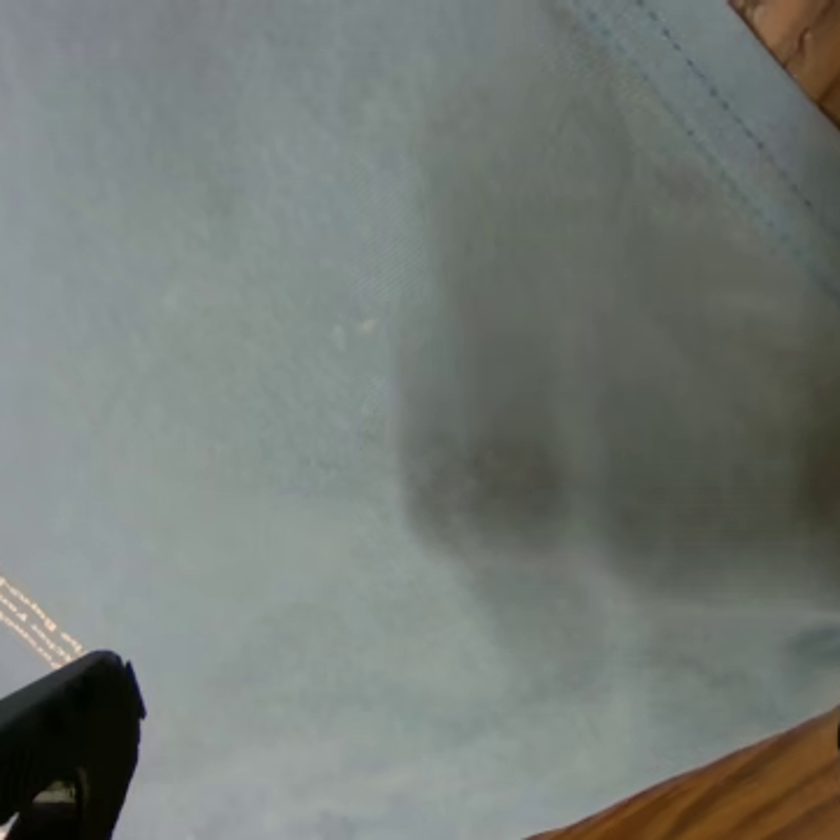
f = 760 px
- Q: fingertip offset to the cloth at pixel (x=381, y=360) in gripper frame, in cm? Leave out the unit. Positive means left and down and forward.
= [2.2, -1.8, 7.1]
